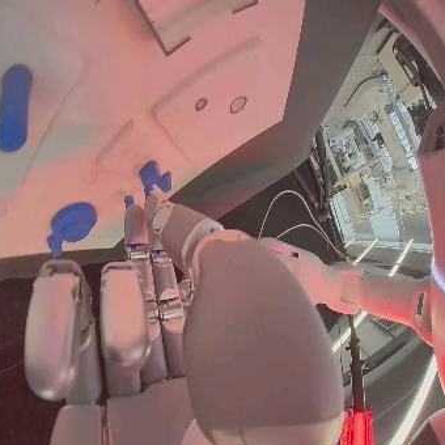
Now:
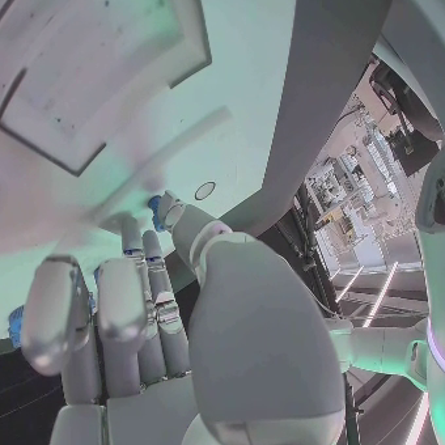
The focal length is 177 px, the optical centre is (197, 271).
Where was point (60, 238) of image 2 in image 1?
[123, 122]
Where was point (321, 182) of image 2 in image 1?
[340, 146]
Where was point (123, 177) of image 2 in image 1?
[184, 75]
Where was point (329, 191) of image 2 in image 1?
[348, 156]
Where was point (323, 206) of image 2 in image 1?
[342, 170]
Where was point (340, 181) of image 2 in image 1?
[360, 146]
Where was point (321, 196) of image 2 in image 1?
[339, 160]
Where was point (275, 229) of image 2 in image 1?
[292, 178]
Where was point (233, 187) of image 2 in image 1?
[259, 110]
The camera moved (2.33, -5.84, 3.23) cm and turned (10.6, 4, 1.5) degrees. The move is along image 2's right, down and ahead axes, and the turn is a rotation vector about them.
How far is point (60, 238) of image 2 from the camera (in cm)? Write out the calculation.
Same point in image 1: (123, 122)
Lens distortion: too large to triangulate
Depth ≈ 10.6 cm
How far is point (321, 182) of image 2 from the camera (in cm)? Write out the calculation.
Same point in image 1: (340, 146)
Lens distortion: too large to triangulate
Depth ≈ 242.8 cm
